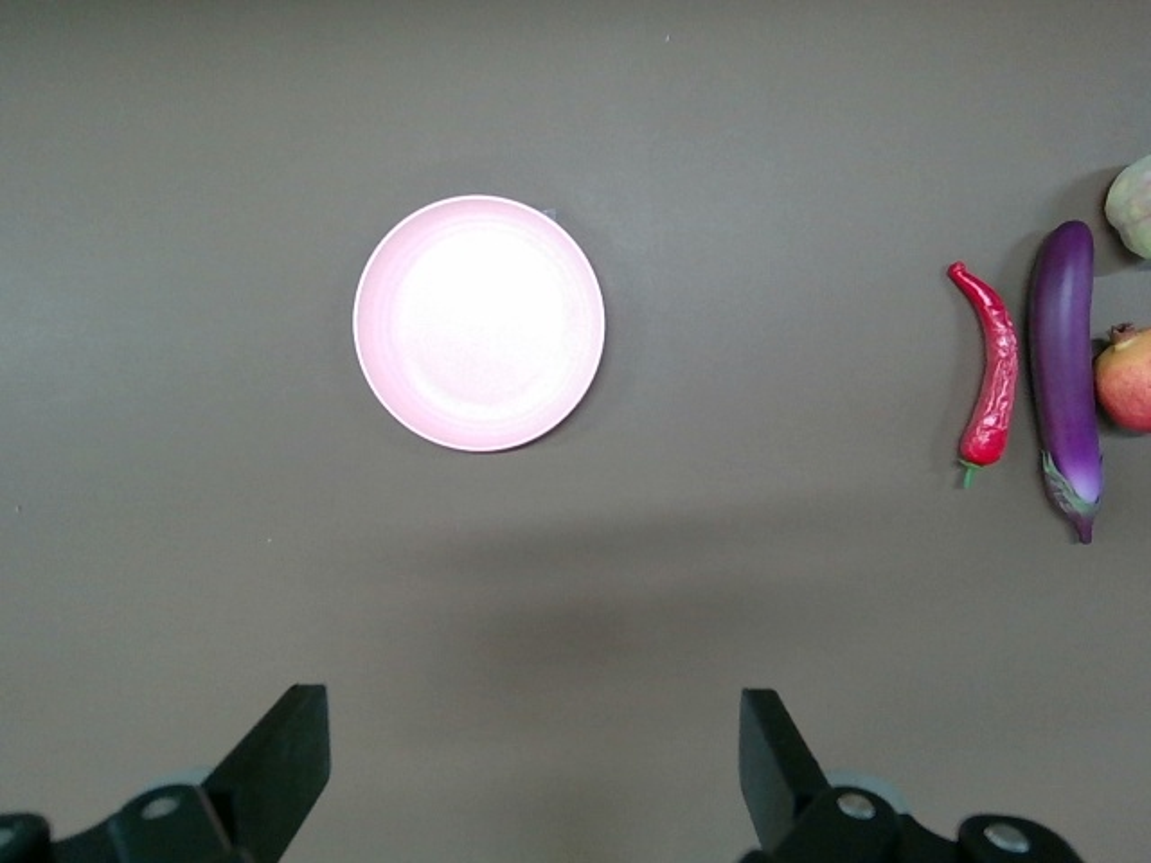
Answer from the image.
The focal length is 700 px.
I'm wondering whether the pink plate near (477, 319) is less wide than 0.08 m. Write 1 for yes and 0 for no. 0
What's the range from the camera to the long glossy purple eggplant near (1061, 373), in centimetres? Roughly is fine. Approx. 53 cm
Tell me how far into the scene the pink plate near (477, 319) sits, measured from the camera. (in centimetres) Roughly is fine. Approx. 56 cm
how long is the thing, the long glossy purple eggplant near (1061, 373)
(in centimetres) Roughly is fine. Approx. 23 cm
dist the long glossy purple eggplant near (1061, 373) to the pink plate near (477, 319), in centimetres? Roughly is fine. Approx. 46 cm
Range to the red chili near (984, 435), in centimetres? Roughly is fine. Approx. 55 cm
